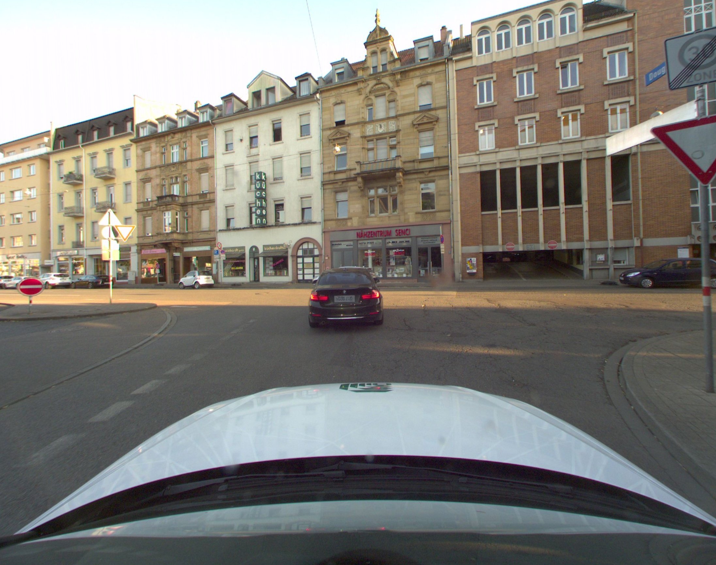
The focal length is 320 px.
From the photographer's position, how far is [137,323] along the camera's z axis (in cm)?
967

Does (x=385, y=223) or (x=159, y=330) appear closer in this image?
(x=159, y=330)

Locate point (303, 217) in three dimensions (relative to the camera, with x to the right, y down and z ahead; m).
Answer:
(-4.93, -5.82, 28.30)

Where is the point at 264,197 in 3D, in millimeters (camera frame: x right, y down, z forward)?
(-8420, -7523, 28099)

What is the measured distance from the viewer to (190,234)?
32327mm

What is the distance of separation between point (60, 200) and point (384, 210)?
42082 mm

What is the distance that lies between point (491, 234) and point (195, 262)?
93.6 feet

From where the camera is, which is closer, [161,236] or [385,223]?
[385,223]

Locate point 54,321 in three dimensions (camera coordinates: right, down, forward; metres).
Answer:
(-9.67, 1.21, 10.29)

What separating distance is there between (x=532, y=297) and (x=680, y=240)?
1474 centimetres

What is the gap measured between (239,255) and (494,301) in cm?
2453

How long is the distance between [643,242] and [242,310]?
23.4 meters

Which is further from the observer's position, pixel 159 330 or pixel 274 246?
pixel 274 246

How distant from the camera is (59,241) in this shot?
4069cm

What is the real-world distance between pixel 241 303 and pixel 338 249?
1385cm

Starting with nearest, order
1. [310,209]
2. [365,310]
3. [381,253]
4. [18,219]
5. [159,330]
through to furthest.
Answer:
1. [365,310]
2. [159,330]
3. [381,253]
4. [310,209]
5. [18,219]

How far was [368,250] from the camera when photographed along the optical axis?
84.4ft

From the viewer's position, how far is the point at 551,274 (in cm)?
2378

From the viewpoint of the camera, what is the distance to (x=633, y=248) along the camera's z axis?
1975cm

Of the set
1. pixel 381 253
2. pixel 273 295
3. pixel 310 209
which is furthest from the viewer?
pixel 310 209

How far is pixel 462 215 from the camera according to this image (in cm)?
2305

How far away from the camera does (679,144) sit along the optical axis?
11.2ft

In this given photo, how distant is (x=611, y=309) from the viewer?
9.04m
